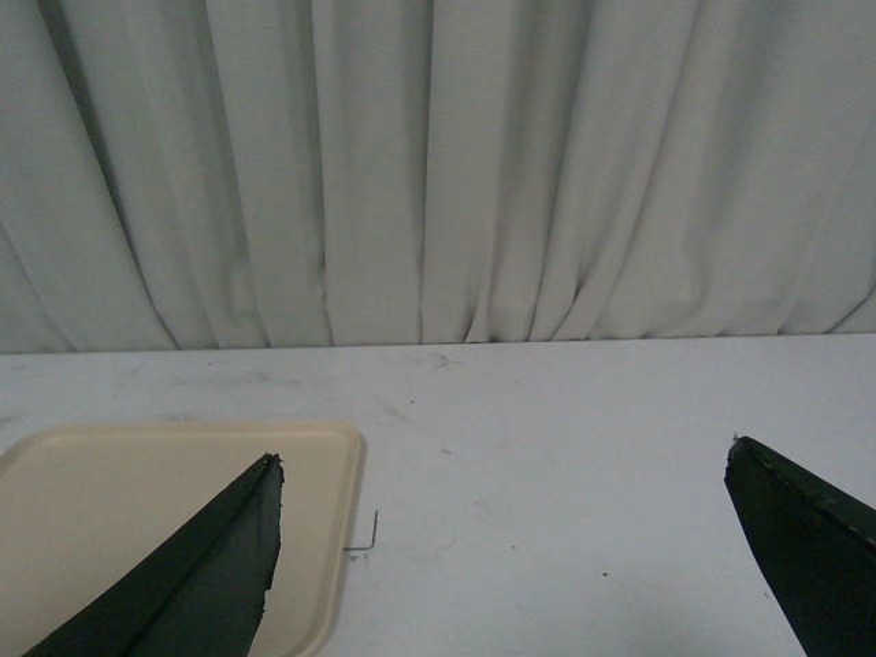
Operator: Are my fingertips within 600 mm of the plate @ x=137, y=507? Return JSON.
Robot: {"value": true}
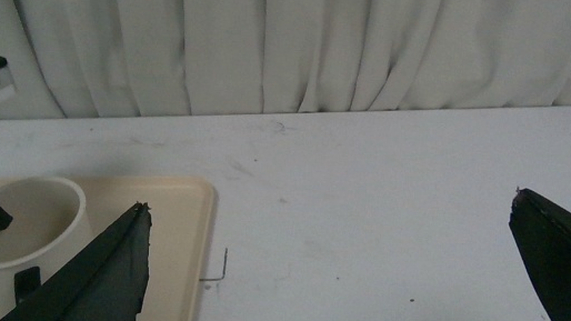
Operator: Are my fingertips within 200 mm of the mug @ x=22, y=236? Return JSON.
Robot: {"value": false}
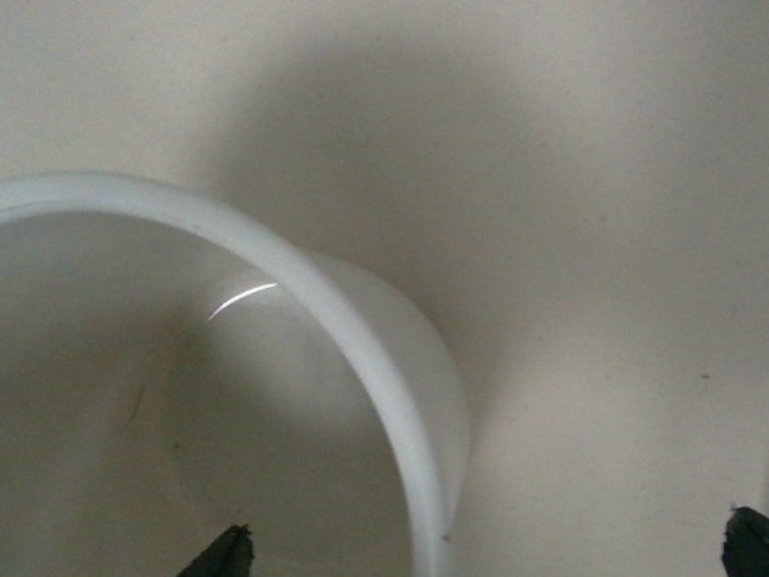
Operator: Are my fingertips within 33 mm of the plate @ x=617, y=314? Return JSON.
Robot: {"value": false}
